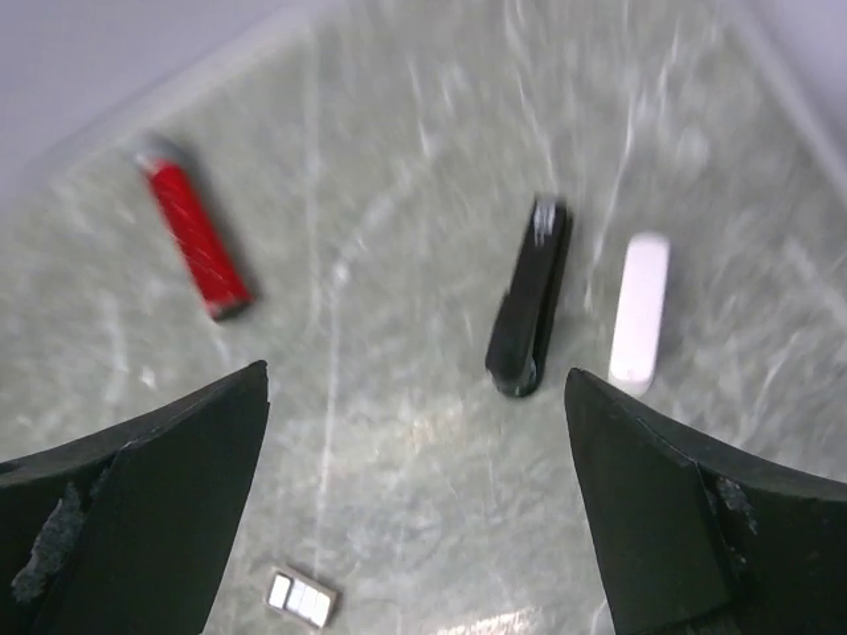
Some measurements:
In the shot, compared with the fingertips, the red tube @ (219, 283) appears higher.
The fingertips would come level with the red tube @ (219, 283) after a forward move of 24.2 centimeters.
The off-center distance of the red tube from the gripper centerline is 19.2 centimeters to the left.
